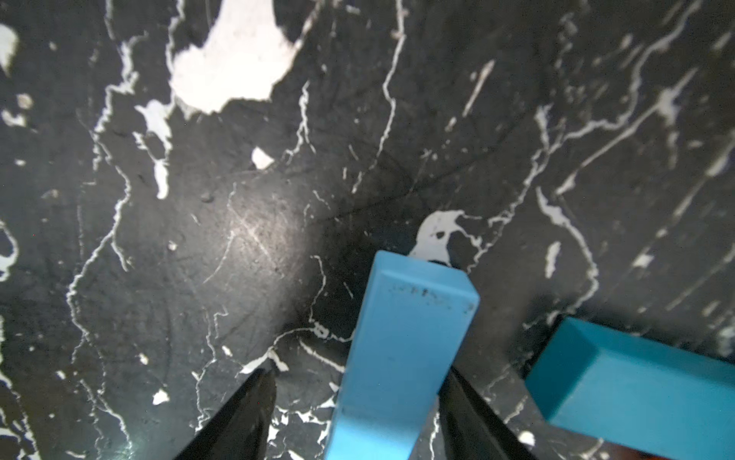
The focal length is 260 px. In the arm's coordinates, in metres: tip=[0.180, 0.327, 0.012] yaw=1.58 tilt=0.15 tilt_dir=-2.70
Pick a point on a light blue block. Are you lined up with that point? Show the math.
Light blue block: at (406, 338)
Going straight down, the gripper lands at: (360, 379)
Offset right in the picture ≈ 0.013 m
Offset up in the picture ≈ 0.030 m
Picture right, in the arm's axes = (cos(yaw), sin(yaw)) = (cos(1.58), sin(1.58)) = (-0.009, 1.000)
Picture up, in the arm's axes = (-sin(yaw), cos(yaw)) = (-1.000, -0.009)
Move = offset right × picture right + offset up × picture up = 0.013 × (-0.009, 1.000) + 0.030 × (-1.000, -0.009) = (-0.030, 0.013) m
Goal = tip + move = (0.180, 0.327) + (-0.030, 0.013) = (0.150, 0.340) m
Distance to move = √((-0.030)² + 0.013²) = 0.033 m
Lined up (within 0.02 m)? 0.033 ≥ 0.02, so no
